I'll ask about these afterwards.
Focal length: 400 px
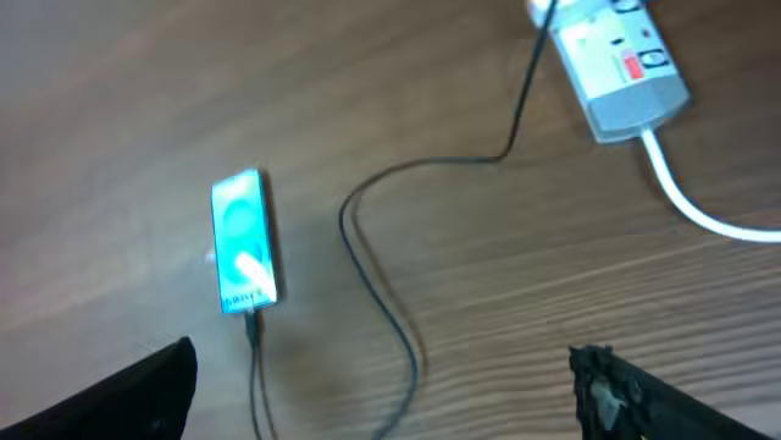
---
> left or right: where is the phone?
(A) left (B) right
A
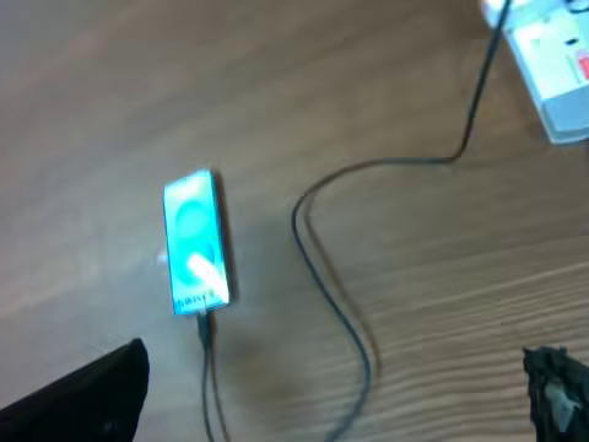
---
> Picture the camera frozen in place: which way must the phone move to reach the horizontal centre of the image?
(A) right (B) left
A
